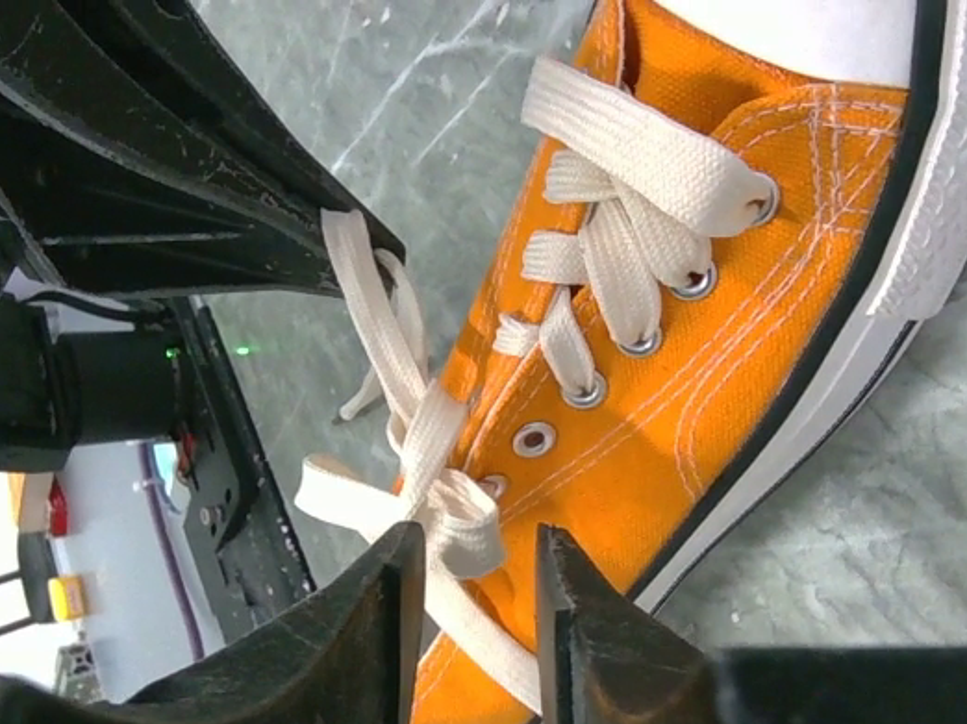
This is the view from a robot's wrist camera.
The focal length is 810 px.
In this image, the shoe sits on the gripper's right.
